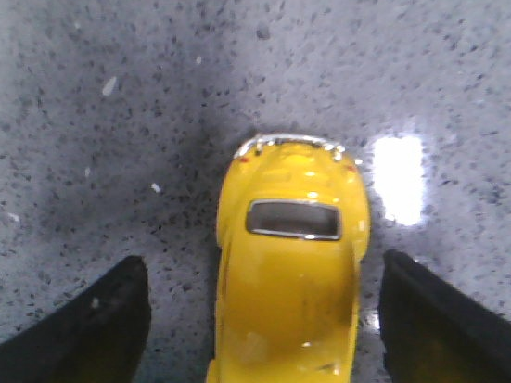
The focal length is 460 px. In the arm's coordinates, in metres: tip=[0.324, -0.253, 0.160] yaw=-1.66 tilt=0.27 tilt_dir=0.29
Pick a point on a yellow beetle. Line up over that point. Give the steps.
Yellow beetle: at (293, 218)
Spot straight below the gripper: (259, 303)
Gap right in the image ≈ 0.007 m
Gap up in the image ≈ 0.022 m
Image right, in the arm's axes = (cos(yaw), sin(yaw)) = (cos(-1.66), sin(-1.66)) = (-0.089, -0.996)
Image up, in the arm's axes = (-sin(yaw), cos(yaw)) = (0.996, -0.089)
Move = gap right × image right + gap up × image up = 0.007 × (-0.089, -0.996) + 0.022 × (0.996, -0.089) = (0.021, -0.009) m
New position = tip + move = (0.324, -0.253) + (0.021, -0.009) = (0.345, -0.262) m
Distance to move = √(0.021² + (-0.009)²) = 0.023 m
Lined up to begin with (within 0.02 m)? 0.023 ≥ 0.02, so no
